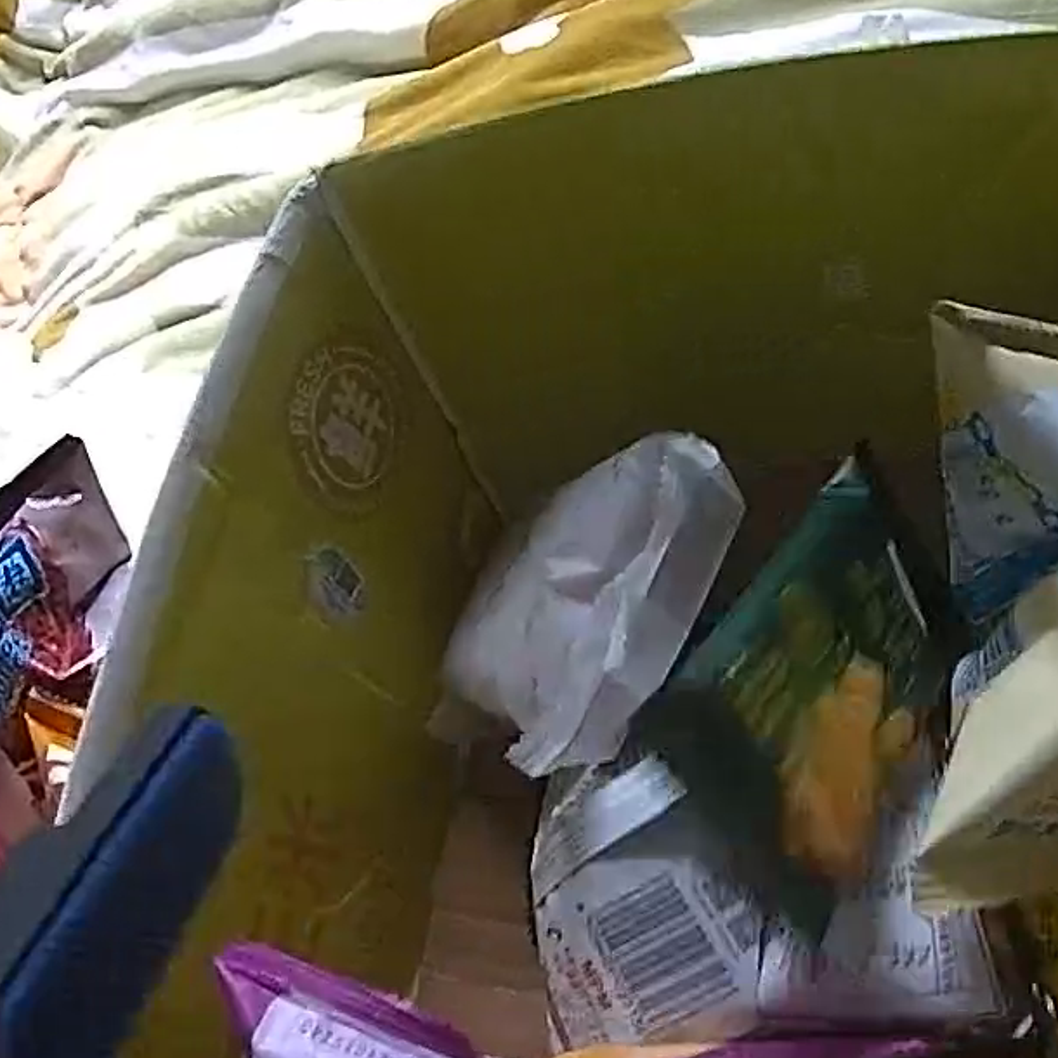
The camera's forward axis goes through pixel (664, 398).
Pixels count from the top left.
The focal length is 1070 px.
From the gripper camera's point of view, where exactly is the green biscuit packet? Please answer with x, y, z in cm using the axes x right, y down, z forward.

2.2, 5.5, 19.5

